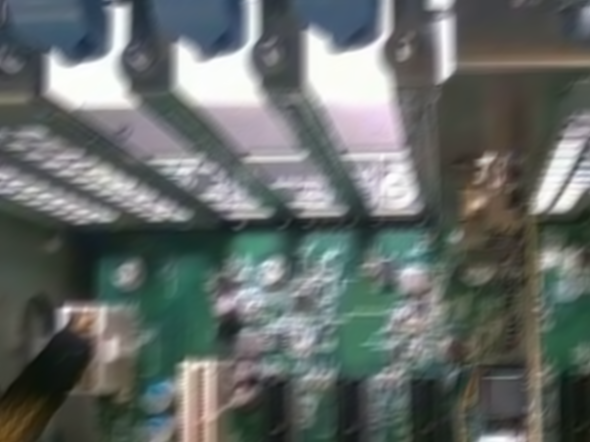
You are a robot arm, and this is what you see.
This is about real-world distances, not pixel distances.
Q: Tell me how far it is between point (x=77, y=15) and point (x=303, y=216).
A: about 5 inches
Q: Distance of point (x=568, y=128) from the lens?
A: about 6 inches
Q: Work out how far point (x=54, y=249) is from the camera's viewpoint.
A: about 9 inches
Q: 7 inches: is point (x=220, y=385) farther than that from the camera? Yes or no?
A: yes
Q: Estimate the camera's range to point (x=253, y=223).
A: about 9 inches
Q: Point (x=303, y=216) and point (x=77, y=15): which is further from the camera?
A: point (x=303, y=216)
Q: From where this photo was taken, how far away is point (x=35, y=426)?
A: about 7 inches
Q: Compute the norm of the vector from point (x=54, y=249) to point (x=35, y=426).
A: about 3 inches
